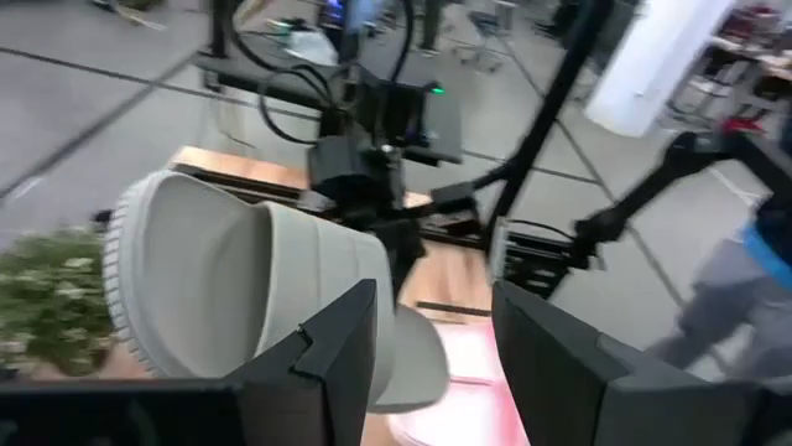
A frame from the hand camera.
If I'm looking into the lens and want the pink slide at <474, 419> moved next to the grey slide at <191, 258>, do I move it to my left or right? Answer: right
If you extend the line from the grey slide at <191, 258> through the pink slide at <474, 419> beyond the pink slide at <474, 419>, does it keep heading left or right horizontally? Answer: right
